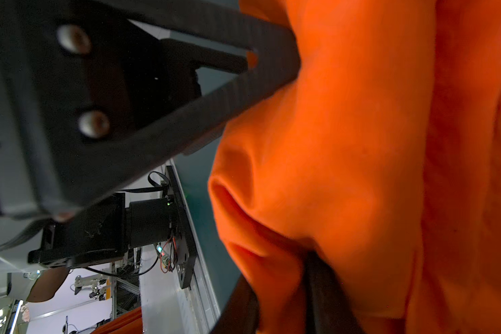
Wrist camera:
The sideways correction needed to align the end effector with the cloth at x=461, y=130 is 56 millimeters to the right.
